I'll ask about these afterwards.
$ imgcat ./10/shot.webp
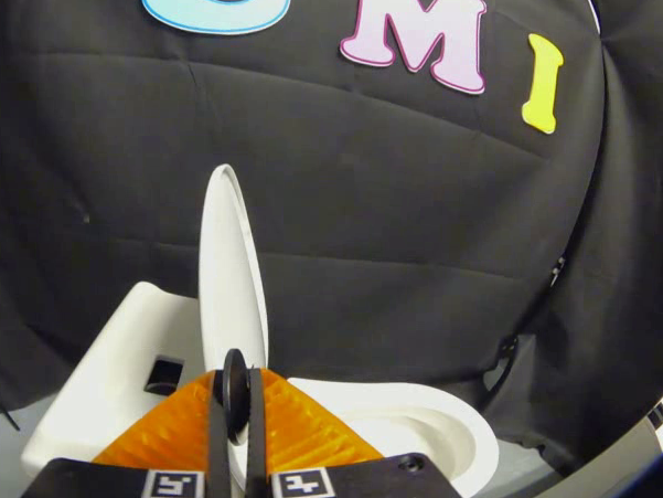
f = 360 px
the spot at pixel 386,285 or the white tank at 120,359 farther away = spot at pixel 386,285
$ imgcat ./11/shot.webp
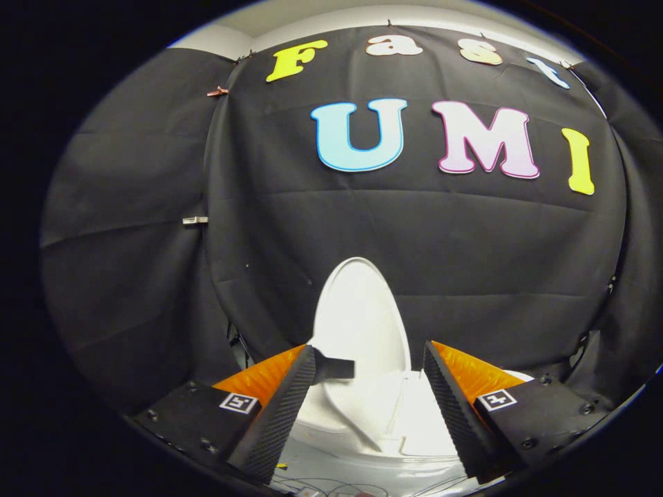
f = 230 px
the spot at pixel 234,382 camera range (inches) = 3.7
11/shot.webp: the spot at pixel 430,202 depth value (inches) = 25.4
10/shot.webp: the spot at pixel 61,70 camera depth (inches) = 17.2
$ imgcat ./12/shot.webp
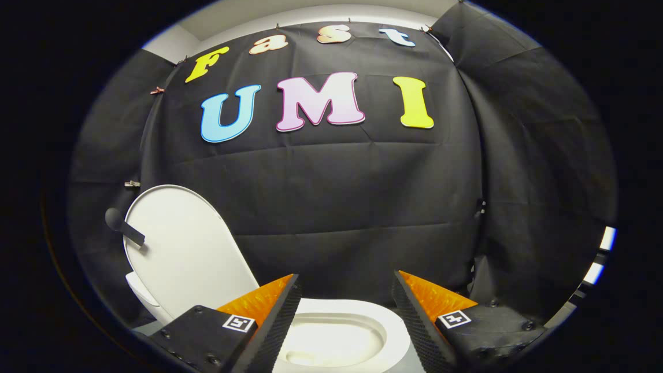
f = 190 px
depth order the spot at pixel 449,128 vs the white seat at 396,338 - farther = spot at pixel 449,128
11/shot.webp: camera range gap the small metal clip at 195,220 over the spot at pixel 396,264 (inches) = 4.6
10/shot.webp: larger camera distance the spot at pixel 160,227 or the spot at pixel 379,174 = spot at pixel 379,174
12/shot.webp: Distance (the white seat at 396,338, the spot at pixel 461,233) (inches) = 26.4
